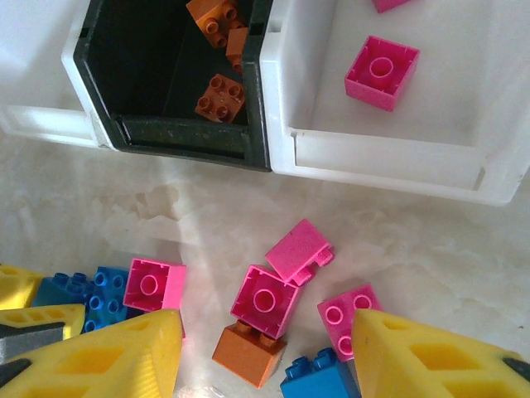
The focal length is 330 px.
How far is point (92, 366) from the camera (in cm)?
7.1
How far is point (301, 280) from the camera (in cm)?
17.7
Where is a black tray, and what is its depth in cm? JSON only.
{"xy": [178, 136], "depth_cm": 20.7}
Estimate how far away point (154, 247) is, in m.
0.243
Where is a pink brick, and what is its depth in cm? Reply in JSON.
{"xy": [265, 299], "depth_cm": 18.8}
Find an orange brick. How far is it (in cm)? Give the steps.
Position in the image: (249, 355)
Edge pixels: (237, 375), (258, 332)
Apparent size = √((258 − 237)² + (375 − 332)²) = 48 px
True size ≈ 2.5 cm
Depth = focal length × true size ÷ apparent size = 330 × 2.5 ÷ 48 = 17.2 cm
